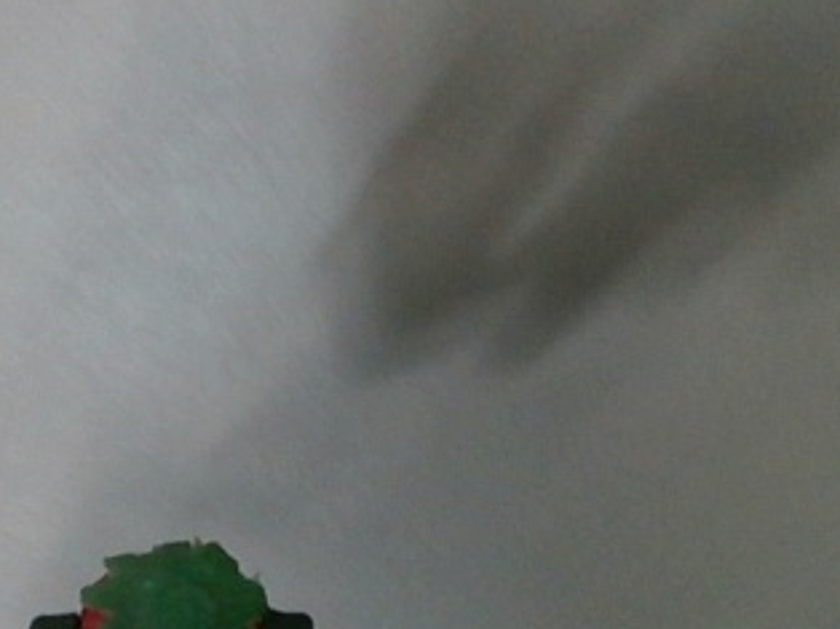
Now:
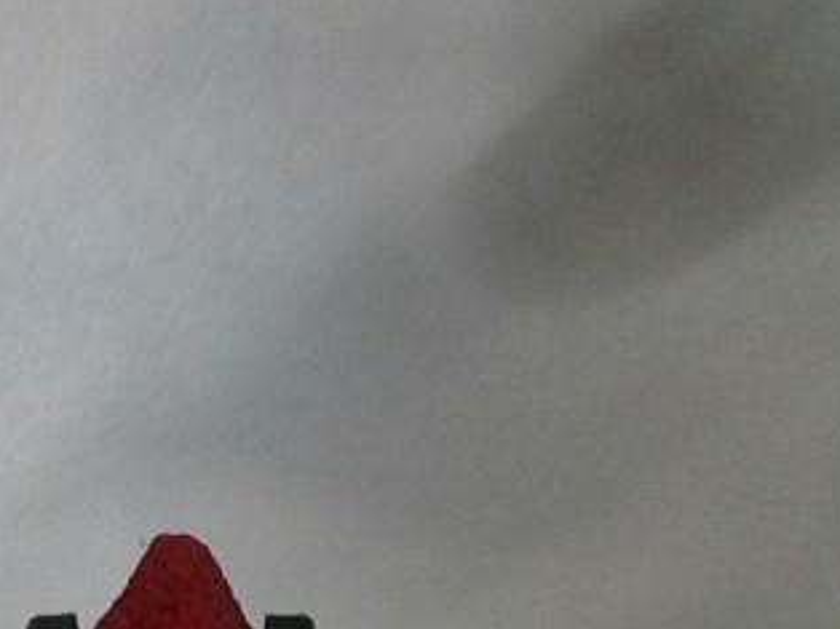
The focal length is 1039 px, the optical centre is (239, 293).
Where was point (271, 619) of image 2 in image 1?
on the gripper
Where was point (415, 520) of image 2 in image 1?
[421, 28]
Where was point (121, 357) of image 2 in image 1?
out of view
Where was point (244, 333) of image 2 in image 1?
out of view
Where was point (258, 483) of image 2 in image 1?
[187, 55]
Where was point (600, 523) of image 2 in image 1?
out of view
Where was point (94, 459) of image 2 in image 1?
out of view
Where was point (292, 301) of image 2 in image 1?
out of view
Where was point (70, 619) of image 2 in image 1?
on the gripper
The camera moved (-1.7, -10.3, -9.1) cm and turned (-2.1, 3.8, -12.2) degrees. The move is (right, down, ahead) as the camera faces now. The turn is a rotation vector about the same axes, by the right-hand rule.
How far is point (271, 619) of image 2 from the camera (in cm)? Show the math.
In image 1: it moves with the camera, so can't triangulate
Depth by eye ≈ 15.6 cm
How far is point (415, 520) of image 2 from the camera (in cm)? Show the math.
In image 1: (421, 28)
Lens distortion: small
With the camera's turn undone = (421, 28) rotated by (2.1, -3.8, 12.2) degrees = (408, 28)
Parallax in y = 28 − 520 = -492 px
Pixels from centre = 28 − 293 = -265 px
Depth = (focal length × move down − pixels from centre × move ahead) ÷ parallax = (1039 × (-10.3) − (-265) × (-9.1)) ÷ (-492) = (-10701.7 − 2411.5) ÷ (-492) = -13113.2 ÷ (-492) = 26.7 cm
